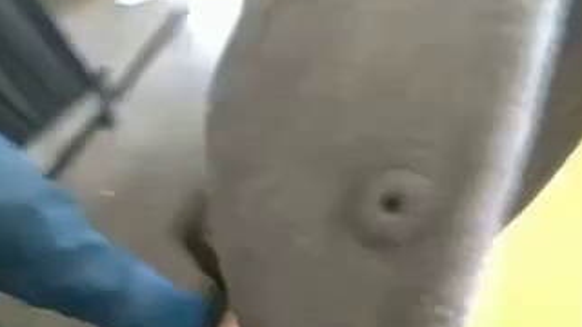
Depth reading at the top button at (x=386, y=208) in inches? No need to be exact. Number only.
3
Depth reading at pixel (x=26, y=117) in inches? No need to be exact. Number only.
83
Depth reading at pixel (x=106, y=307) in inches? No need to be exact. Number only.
35
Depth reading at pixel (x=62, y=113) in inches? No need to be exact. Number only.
88
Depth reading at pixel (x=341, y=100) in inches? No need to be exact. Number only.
3
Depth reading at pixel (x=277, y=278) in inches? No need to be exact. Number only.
3
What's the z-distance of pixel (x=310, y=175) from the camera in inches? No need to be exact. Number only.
3
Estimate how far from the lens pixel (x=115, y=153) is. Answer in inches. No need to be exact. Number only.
77
